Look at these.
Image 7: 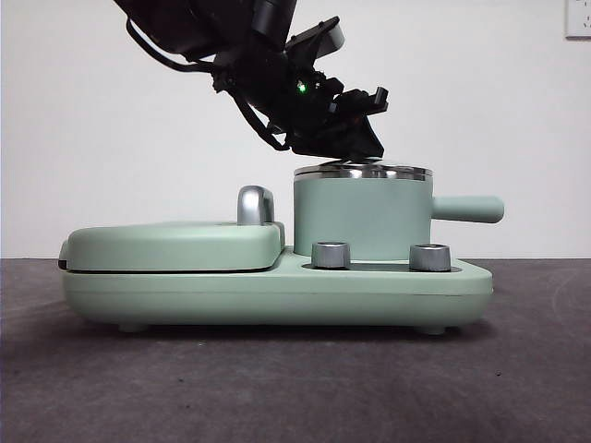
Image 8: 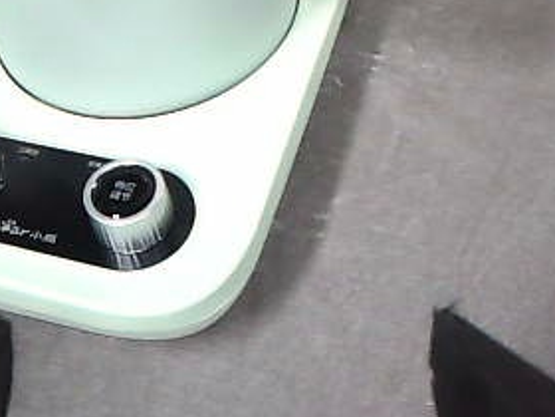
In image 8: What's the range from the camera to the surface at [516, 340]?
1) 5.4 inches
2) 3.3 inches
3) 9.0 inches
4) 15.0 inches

4)

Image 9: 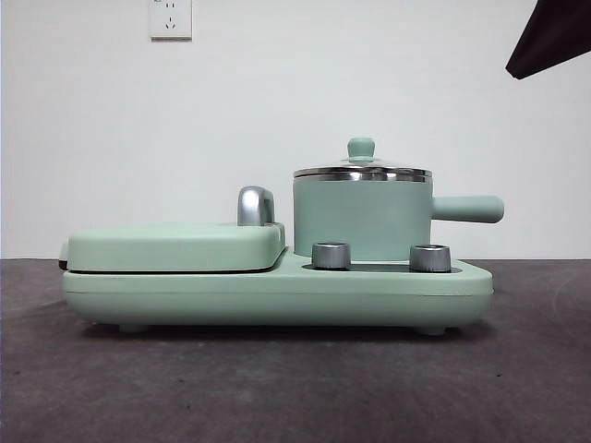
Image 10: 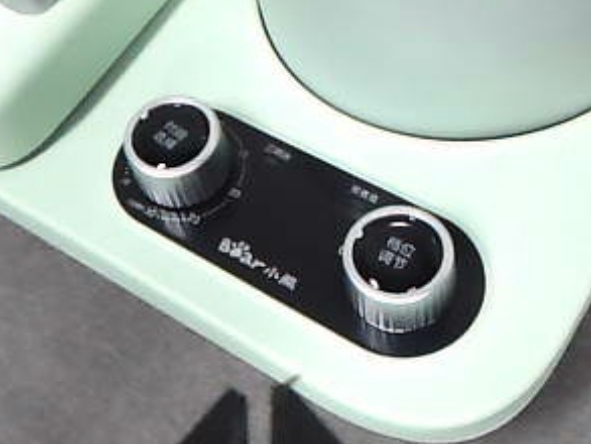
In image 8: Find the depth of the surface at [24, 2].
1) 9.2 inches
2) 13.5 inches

2)

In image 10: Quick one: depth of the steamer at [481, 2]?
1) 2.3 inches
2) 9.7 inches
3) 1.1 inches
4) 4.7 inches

2)

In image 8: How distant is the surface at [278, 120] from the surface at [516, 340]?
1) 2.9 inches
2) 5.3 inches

2)

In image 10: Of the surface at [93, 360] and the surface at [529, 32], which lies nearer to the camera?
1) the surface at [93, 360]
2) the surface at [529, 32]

2)

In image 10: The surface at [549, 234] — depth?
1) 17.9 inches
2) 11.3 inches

2)

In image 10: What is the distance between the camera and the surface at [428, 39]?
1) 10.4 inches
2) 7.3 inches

1)

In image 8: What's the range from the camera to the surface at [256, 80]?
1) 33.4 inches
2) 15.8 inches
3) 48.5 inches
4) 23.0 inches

2)

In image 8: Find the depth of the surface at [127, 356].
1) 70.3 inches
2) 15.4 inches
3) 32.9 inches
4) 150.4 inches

2)

